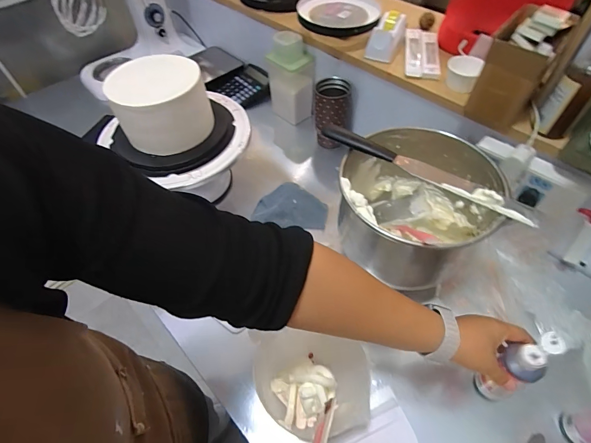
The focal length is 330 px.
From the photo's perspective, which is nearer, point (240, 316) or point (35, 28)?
point (240, 316)

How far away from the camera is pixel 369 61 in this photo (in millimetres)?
687

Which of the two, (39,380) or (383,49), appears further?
(383,49)

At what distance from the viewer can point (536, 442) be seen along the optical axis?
0.460 meters

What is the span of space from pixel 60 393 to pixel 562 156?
649mm

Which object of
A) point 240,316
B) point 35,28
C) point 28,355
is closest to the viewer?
point 28,355

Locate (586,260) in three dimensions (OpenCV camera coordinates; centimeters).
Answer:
(51.8, 7.0, 59.1)

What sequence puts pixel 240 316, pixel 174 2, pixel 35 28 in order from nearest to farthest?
pixel 240 316 < pixel 174 2 < pixel 35 28

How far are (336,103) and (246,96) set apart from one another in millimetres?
359

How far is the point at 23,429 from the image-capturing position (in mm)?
171

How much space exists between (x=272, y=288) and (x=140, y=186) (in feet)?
0.430

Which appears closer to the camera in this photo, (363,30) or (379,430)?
(379,430)

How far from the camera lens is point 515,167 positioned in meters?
0.513

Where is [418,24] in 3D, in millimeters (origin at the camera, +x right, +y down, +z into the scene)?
(275, -441, 744)

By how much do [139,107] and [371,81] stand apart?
1.513ft

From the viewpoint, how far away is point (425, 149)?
56.0 centimetres

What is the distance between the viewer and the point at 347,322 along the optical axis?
334mm

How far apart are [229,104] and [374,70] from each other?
1.024 feet

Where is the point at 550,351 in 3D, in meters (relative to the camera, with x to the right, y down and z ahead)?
(0.299, 0.153, 0.388)

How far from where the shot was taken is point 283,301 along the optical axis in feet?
0.968

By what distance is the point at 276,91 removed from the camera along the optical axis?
2.883 ft

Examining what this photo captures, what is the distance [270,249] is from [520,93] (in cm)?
47.4

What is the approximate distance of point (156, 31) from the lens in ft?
3.486
